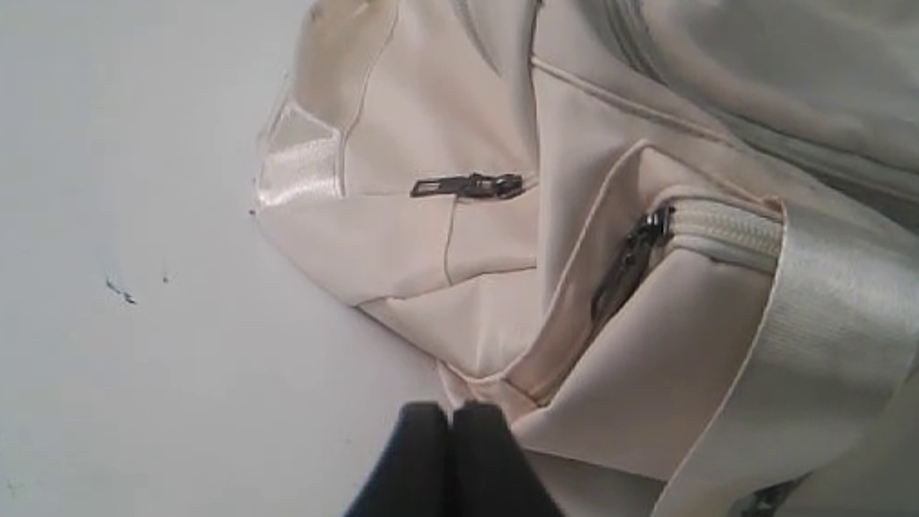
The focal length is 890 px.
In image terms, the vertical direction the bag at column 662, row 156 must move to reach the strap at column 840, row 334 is down.
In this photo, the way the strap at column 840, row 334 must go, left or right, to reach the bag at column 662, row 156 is left.
